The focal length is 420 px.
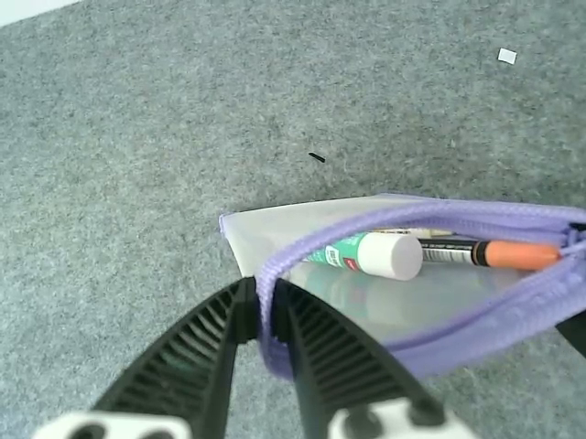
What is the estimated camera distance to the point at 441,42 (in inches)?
12.63

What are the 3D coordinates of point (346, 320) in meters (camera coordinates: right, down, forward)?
(0.016, 0.028, 0.109)

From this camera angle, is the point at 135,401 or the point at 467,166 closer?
the point at 135,401

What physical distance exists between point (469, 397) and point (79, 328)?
28.5 centimetres

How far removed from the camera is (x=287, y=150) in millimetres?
321

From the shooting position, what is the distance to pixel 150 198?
1.060 feet

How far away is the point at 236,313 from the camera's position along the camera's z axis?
4.62 inches

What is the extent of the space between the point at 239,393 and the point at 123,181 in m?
0.181

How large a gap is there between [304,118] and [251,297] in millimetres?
223

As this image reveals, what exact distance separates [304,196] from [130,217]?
136mm

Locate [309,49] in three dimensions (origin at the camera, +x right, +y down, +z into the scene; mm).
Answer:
(19, -129, 325)

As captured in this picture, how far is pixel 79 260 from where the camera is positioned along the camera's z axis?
1.049ft

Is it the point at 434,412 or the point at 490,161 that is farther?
the point at 490,161

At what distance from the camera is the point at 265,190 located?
12.58 inches

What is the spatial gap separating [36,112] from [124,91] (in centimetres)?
7.3

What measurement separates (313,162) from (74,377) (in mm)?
240

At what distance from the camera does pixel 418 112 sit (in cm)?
31.7

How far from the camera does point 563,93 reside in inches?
12.44

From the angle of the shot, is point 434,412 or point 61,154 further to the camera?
point 61,154

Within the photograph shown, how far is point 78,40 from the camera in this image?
1.114ft

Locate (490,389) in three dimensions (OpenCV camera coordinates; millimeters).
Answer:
(140, 119, 285)
